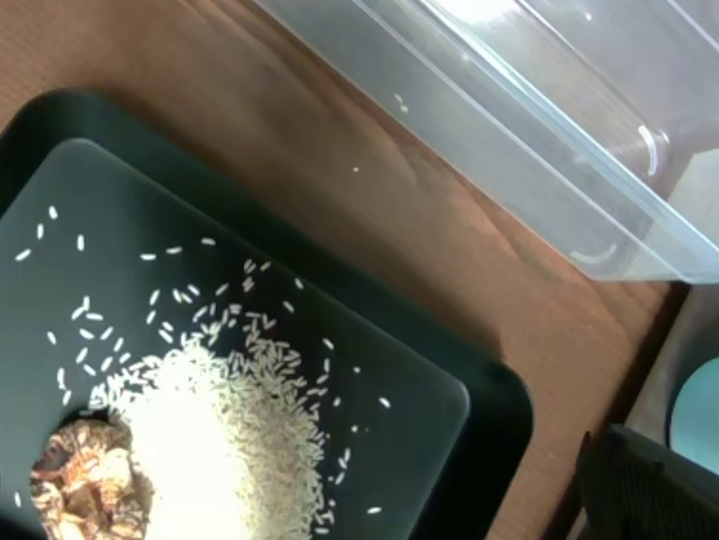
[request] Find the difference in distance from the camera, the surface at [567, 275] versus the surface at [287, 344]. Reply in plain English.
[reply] Something like 70 millimetres.
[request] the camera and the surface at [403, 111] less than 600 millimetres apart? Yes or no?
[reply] yes
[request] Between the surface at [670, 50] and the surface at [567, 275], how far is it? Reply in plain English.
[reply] Just about 134 millimetres.
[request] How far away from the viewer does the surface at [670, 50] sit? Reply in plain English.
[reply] Its depth is about 351 millimetres.
